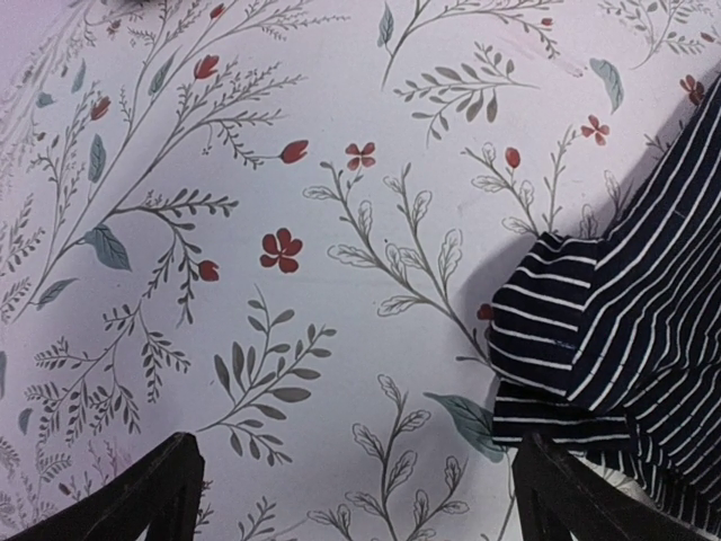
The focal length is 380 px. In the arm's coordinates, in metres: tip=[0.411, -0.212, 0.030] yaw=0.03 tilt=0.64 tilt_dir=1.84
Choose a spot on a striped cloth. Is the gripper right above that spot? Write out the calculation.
Striped cloth: at (604, 343)
Spot straight below the gripper: (373, 433)
Offset right in the picture: about 0.070 m
Offset up in the picture: about 0.029 m
Picture right, in the arm's axes = (cos(yaw), sin(yaw)) = (cos(0.03), sin(0.03)) = (1.000, 0.030)
Picture up, in the arm's axes = (-sin(yaw), cos(yaw)) = (-0.030, 1.000)
Move = offset right * picture right + offset up * picture up = 0.070 * (1.000, 0.030) + 0.029 * (-0.030, 1.000) = (0.069, 0.031) m
Goal = tip + move = (0.411, -0.212) + (0.069, 0.031) = (0.480, -0.181) m
Length of the move = sqrt(0.069^2 + 0.031^2) = 0.076 m
Lined up (within 0.02 m)? 0.076 >= 0.02, so no
